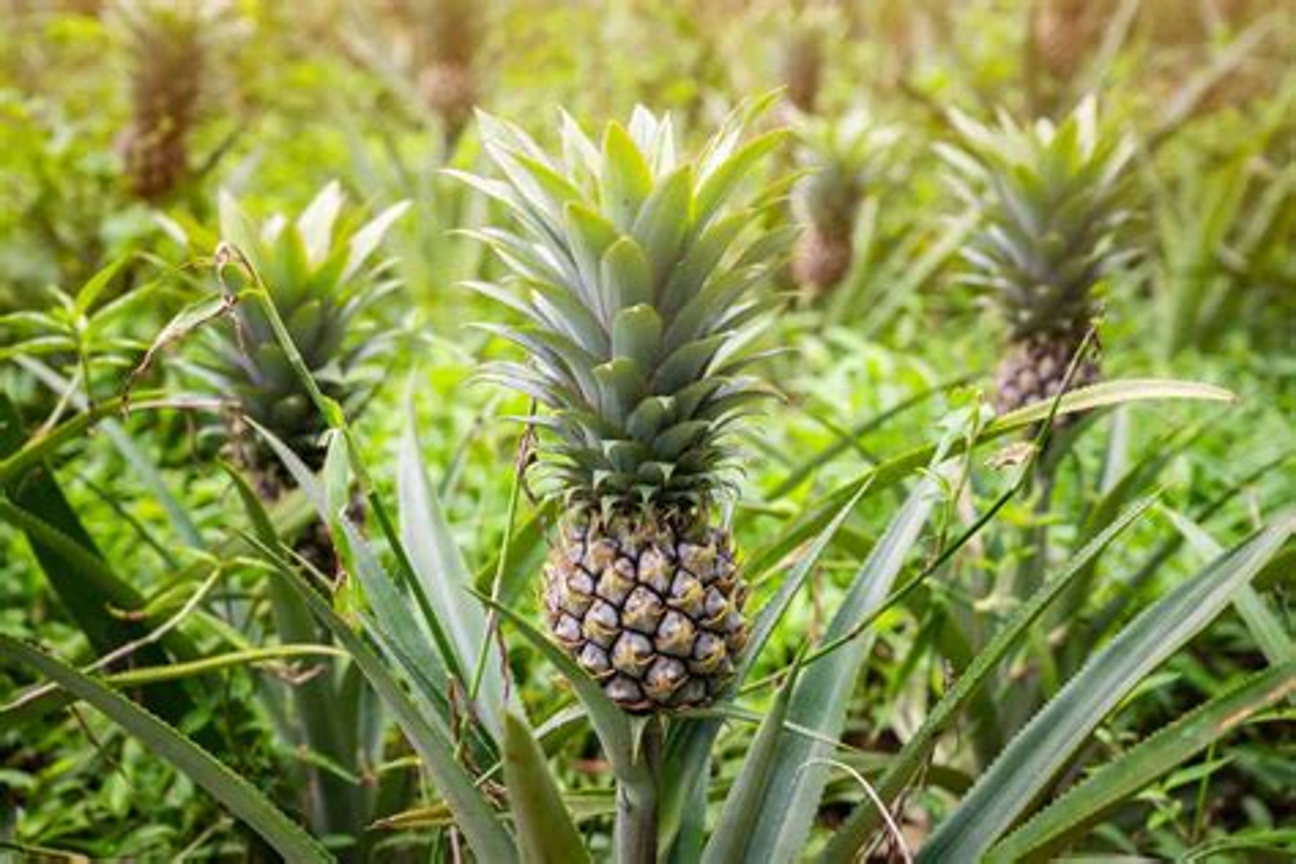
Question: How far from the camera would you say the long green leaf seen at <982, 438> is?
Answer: 97.4 cm

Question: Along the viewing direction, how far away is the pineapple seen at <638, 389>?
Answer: 93.7 cm

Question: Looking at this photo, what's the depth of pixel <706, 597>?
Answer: 93.8 cm

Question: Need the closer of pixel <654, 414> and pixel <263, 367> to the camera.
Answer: pixel <654, 414>

